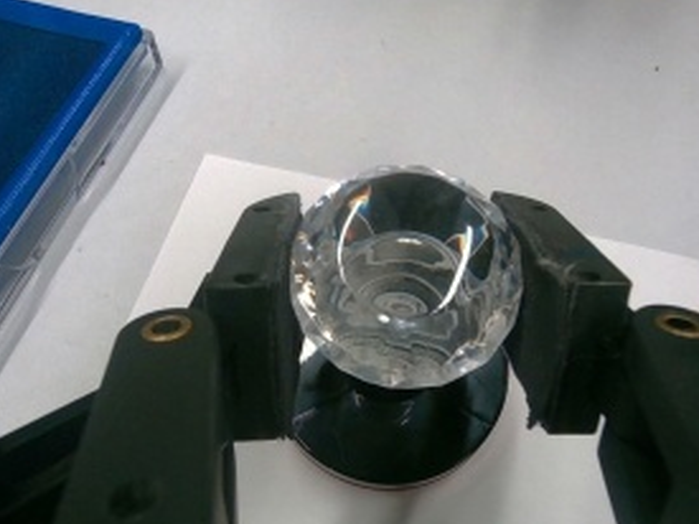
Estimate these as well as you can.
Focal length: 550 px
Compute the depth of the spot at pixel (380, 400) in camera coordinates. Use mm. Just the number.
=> 106
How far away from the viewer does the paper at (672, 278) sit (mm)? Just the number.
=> 149
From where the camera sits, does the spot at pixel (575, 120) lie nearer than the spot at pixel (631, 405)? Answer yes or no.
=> no
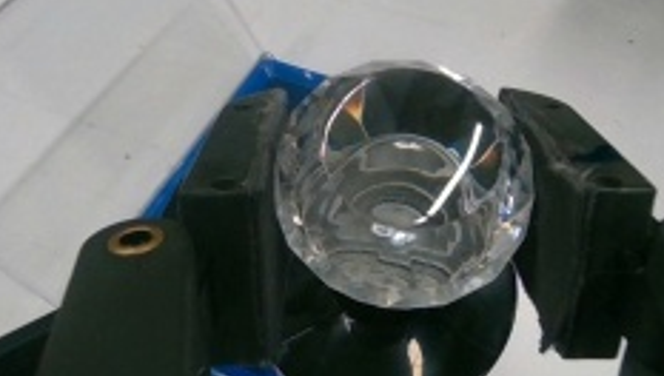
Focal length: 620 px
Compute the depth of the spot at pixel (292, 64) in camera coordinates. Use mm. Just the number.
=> 274
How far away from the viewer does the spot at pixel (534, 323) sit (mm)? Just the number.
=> 210
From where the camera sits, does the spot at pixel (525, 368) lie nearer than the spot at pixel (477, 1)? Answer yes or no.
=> yes
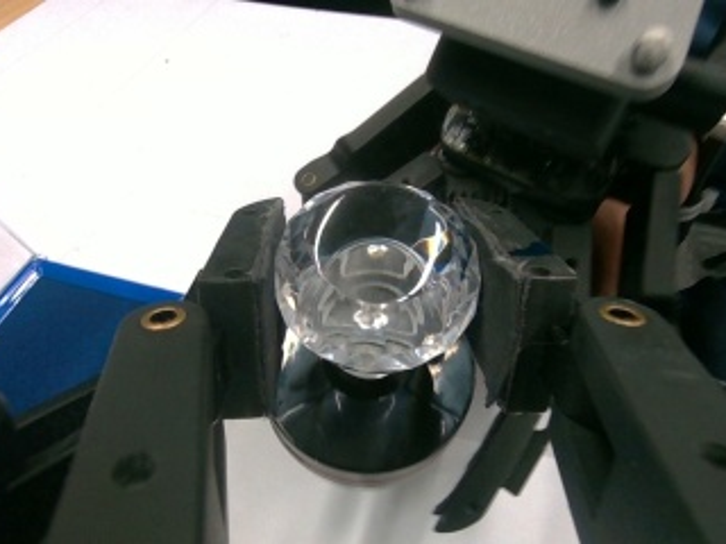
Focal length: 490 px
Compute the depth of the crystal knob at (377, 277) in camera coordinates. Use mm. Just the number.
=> 94
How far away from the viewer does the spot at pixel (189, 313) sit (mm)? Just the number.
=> 79
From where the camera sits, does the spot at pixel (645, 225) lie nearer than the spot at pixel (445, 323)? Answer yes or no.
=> no
